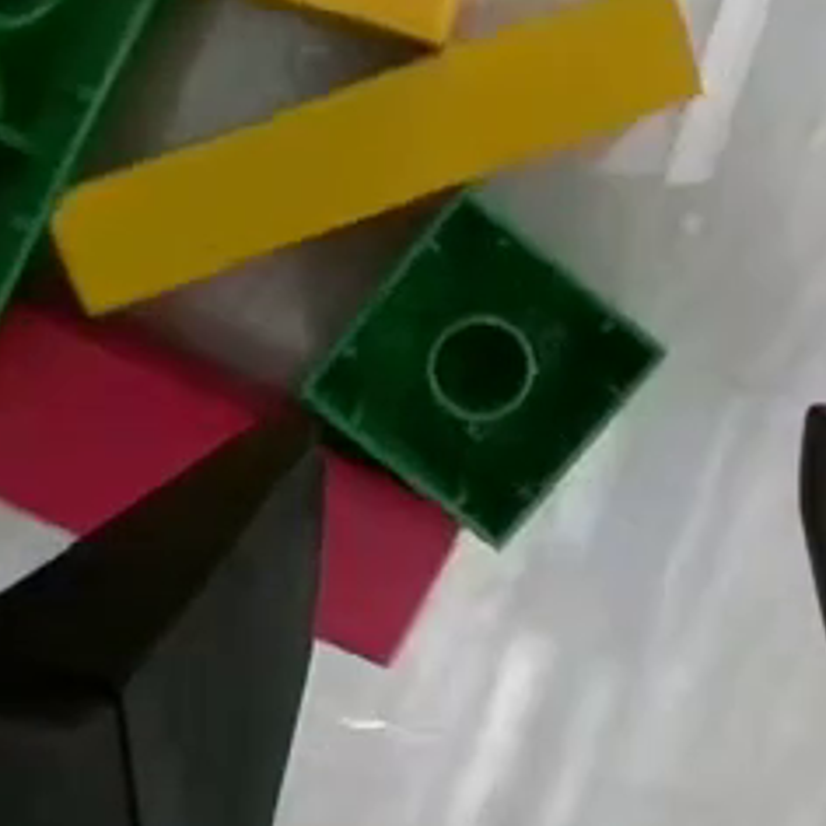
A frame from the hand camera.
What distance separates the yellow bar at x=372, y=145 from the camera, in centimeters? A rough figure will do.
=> The yellow bar at x=372, y=145 sits about 13 cm away.
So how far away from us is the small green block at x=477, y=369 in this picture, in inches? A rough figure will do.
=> It's roughly 6 in from the lens.
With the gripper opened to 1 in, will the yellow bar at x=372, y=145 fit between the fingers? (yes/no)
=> yes
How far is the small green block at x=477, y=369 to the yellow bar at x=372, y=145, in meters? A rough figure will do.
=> Approximately 0.03 m.
